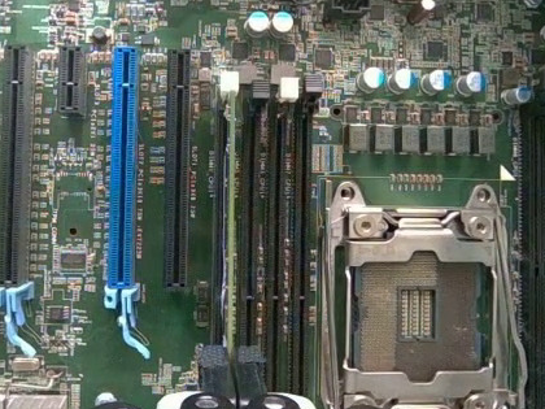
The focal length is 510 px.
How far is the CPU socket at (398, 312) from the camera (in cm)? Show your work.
Physical span: about 7.7 cm
Edges: (323, 311), (513, 314)
Span in pixels = sqrt((513 - 323)^2 + (314 - 311)^2) = 190 px
Depth = focal length * physical span / span in pixels = 510 * 7.7 / 190 = 20.7 cm
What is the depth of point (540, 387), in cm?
20.2
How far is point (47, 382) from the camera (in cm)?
19.6
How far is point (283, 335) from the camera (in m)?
0.198
